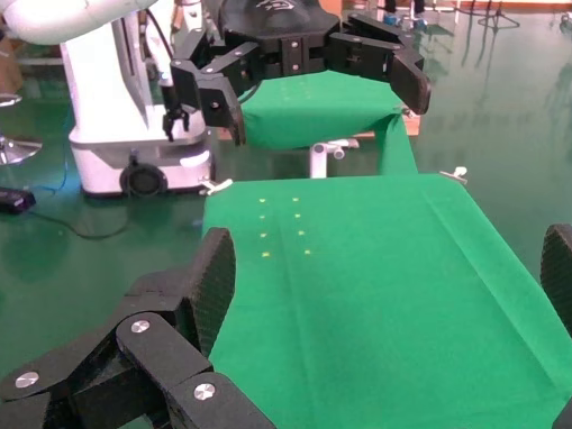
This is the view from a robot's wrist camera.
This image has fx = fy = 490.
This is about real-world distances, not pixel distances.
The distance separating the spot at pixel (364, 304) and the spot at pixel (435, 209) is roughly 14 in.
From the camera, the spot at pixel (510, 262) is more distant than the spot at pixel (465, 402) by 9 in.
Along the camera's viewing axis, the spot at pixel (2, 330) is 69 in out.
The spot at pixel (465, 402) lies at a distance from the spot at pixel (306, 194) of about 23 in.
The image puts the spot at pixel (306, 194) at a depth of 44 in.
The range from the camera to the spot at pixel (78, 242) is 84 in.
